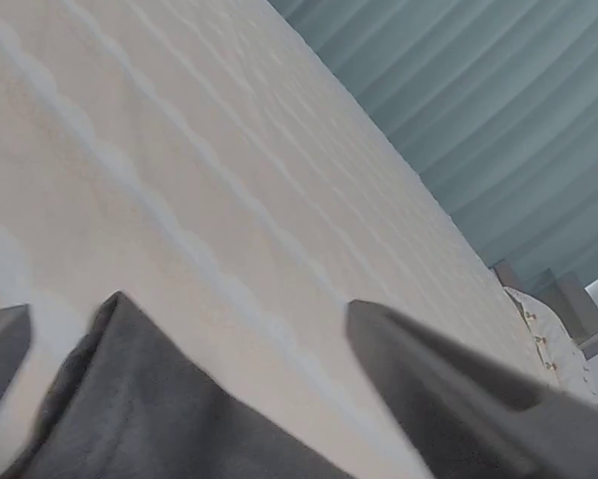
Which is closer to the camera if you compare the point at 173,134 and the point at 32,133? The point at 32,133.
Which is closer to the camera if you compare the point at 223,108 and the point at 92,312? The point at 92,312.
Which is closer to the camera if you compare the point at 232,47 and the point at 178,102? The point at 178,102.
